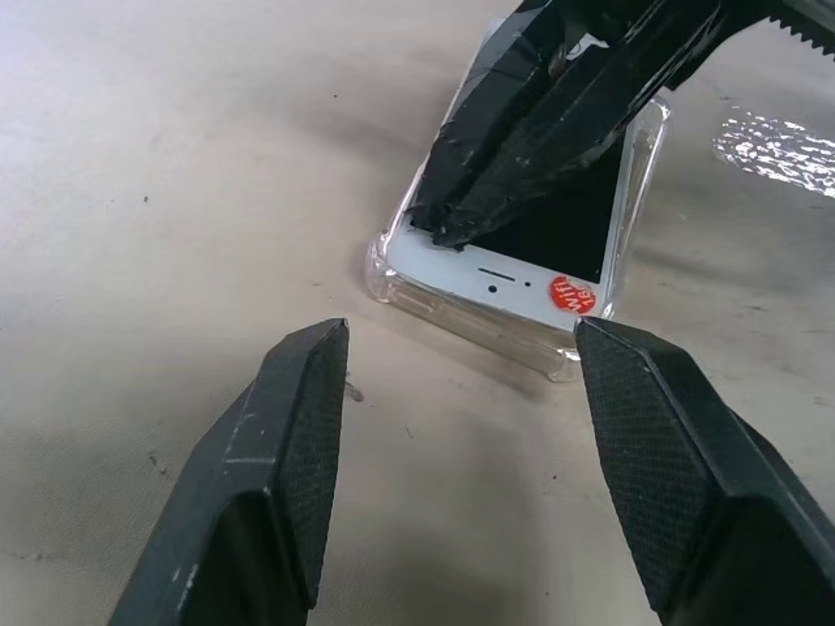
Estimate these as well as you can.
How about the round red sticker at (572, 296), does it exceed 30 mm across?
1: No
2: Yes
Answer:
1
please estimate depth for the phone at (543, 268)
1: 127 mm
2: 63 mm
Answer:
1
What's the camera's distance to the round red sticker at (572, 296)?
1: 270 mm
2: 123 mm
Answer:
2
